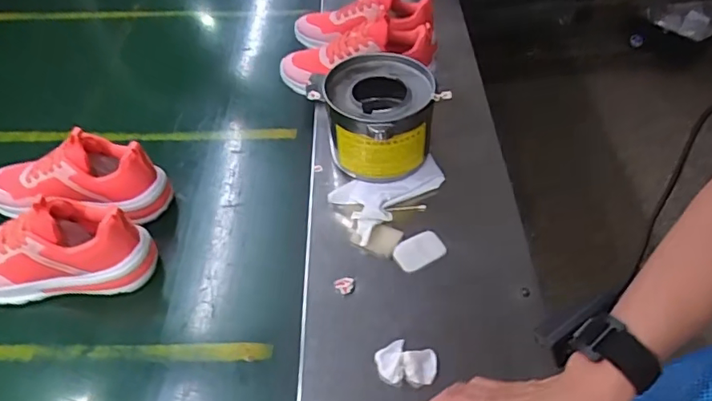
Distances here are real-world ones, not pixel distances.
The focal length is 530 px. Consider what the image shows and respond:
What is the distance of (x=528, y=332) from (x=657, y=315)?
0.691 ft

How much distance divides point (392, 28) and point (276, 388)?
1.772 ft

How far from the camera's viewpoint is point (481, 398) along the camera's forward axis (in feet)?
1.343

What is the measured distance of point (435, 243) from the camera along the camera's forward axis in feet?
2.090

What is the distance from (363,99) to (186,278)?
1.056 feet

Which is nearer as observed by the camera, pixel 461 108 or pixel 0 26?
pixel 461 108

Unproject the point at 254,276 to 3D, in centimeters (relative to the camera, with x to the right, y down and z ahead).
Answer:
(-12.4, 9.3, 66.3)

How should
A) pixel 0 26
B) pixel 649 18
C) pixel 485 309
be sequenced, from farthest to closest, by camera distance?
pixel 649 18 → pixel 0 26 → pixel 485 309

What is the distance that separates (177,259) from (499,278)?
0.397 m

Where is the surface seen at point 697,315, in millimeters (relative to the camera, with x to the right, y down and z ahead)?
(233, 78, 354)

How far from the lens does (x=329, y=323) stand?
584 millimetres

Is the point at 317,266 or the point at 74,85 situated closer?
the point at 317,266

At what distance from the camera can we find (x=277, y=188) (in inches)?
31.00

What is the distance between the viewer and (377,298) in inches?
23.83

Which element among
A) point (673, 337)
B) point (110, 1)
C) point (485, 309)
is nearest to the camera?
point (673, 337)

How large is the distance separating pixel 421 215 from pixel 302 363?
9.12 inches

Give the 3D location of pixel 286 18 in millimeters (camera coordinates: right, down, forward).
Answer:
(-139, -366, 1066)

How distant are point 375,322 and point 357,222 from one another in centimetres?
12.7

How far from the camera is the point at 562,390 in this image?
0.382 m

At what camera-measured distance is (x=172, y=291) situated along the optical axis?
668 millimetres

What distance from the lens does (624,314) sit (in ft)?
1.238

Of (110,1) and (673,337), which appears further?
(110,1)

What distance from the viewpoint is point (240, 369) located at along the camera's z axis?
0.583 m
